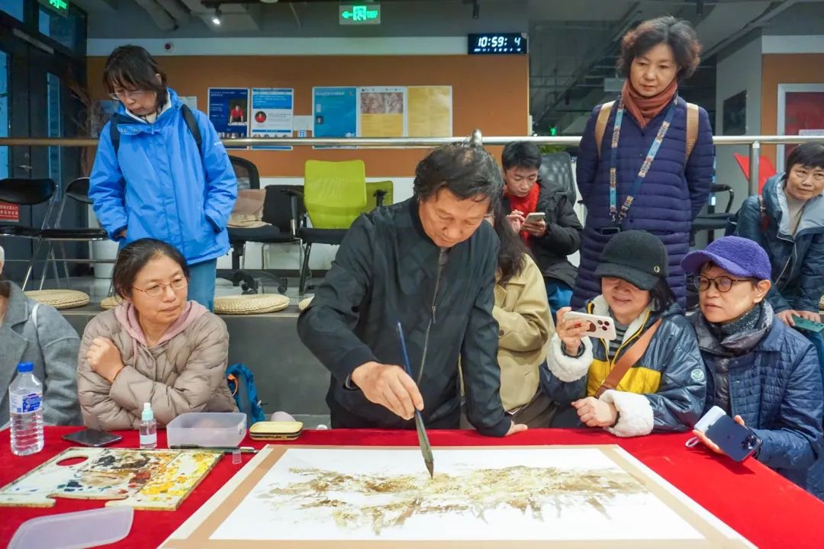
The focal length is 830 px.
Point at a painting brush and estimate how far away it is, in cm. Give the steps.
Position in the image: (418, 415)
Edges: (398, 322), (432, 476)
Apparent size = sqrt((432 - 398)^2 + (476 - 322)^2) = 158 px
Physical size ≈ 33.5 cm
Depth = focal length * physical size / apparent size = 830 * 33.5 / 158 = 176.0 cm
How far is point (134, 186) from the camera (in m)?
3.147
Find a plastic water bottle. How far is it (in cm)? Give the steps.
Position in the image: (26, 412)
Edges: (24, 362), (27, 455)
Apparent size = sqrt((27 - 24)^2 + (455 - 362)^2) = 93 px
Physical size ≈ 21.9 cm
Depth = focal length * physical size / apparent size = 830 * 21.9 / 93 = 195.5 cm
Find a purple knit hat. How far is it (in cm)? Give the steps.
Position in the image: (731, 258)
Edges: (683, 256), (769, 260)
Apparent size = sqrt((769 - 683)^2 + (260 - 256)^2) = 86 px
Physical size ≈ 24.2 cm
Depth = focal length * physical size / apparent size = 830 * 24.2 / 86 = 233.6 cm
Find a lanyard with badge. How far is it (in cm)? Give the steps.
Position in the image: (642, 169)
Edges: (605, 234), (676, 95)
Apparent size = sqrt((676 - 605)^2 + (234 - 95)^2) = 156 px
Physical size ≈ 54.3 cm
Depth = focal length * physical size / apparent size = 830 * 54.3 / 156 = 288.9 cm
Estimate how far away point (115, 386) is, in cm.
227.3
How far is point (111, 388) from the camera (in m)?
2.289
